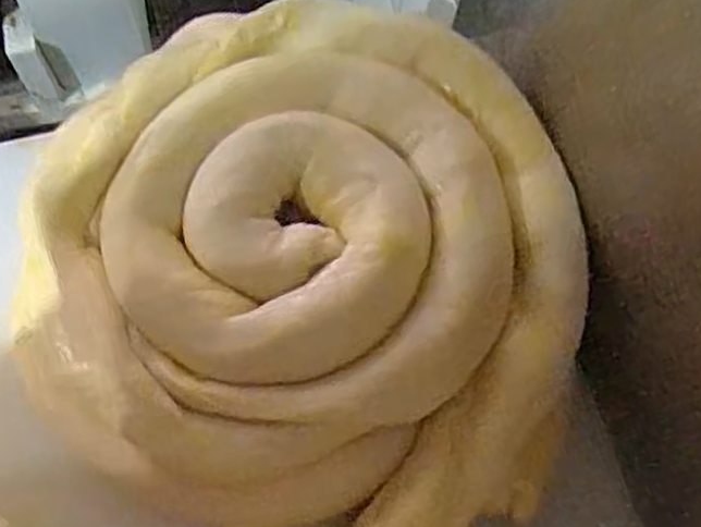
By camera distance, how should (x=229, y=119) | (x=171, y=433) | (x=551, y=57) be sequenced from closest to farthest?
1. (x=171, y=433)
2. (x=229, y=119)
3. (x=551, y=57)

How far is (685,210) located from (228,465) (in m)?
0.521

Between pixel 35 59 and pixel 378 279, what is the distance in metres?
0.822

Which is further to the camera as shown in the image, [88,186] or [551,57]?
[551,57]

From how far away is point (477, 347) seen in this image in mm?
514

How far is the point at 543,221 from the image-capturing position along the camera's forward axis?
54.2 cm

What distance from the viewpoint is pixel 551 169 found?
0.557m

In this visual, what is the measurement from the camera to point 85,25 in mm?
1106

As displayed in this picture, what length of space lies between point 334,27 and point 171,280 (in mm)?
233

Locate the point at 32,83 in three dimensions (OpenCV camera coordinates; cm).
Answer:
(-47.9, -27.1, 112.1)

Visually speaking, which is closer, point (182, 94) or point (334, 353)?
point (334, 353)

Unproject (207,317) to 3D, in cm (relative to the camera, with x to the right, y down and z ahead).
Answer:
(-9.4, 3.5, 49.0)

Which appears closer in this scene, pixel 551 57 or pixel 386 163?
pixel 386 163

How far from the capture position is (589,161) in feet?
2.520

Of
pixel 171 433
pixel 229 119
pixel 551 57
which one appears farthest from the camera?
pixel 551 57

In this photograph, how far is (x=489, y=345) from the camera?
0.519 m

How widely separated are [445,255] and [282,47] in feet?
0.685

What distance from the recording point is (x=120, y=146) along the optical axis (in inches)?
21.48

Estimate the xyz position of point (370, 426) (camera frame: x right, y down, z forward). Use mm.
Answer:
(12, 106, 491)

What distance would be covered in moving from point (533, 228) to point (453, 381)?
0.121 m

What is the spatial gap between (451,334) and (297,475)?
0.138m

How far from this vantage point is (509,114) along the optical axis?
56.3 cm

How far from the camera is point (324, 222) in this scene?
0.524 metres
